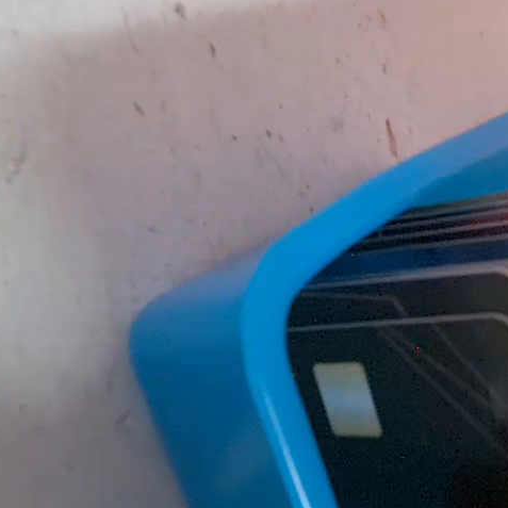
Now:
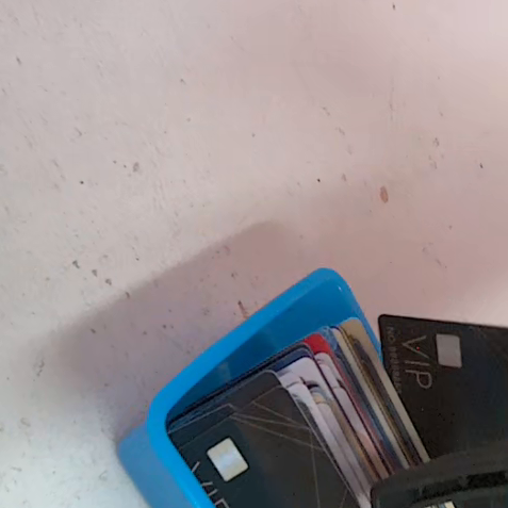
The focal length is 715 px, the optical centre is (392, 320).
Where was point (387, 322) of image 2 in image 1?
moved
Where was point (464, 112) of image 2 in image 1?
out of view
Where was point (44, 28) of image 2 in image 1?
out of view
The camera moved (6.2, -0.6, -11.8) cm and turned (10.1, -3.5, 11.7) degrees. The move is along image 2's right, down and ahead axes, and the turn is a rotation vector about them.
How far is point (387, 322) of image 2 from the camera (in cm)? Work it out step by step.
In image 1: it moved, so can't triangulate
Depth by eye ≈ 24.8 cm
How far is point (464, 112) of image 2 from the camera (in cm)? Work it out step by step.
In image 1: out of view, so can't triangulate
Depth by eye ≈ 42.9 cm
